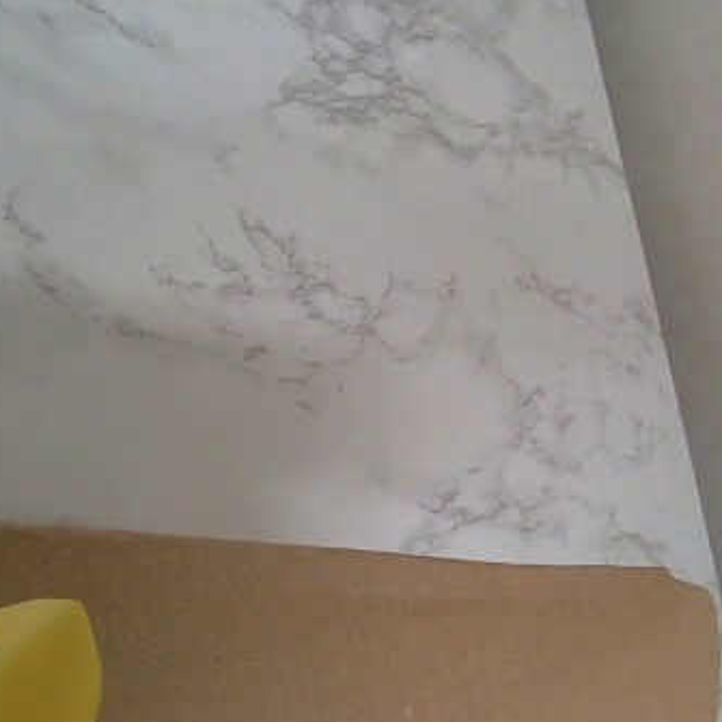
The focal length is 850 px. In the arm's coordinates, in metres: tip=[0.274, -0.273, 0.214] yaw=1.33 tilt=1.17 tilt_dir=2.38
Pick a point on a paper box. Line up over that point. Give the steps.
Paper box: at (285, 675)
Going straight down, the gripper lands at: (220, 669)
Gap right in the picture: about 0.012 m
Gap up in the picture: about 0.001 m
Picture right, in the arm's axes = (cos(yaw), sin(yaw)) = (cos(1.33), sin(1.33)) = (0.238, 0.971)
Picture up, in the arm's axes = (-sin(yaw), cos(yaw)) = (-0.971, 0.238)
Move = gap right * picture right + gap up * picture up = 0.012 * (0.238, 0.971) + 0.001 * (-0.971, 0.238) = (0.002, 0.012) m
Target = tip + move = (0.274, -0.273) + (0.002, 0.012) = (0.276, -0.261) m
Length of the move = sqrt(0.002^2 + 0.012^2) = 0.012 m
Lined up before the move (within 0.02 m)? 0.012 < 0.02, so yes
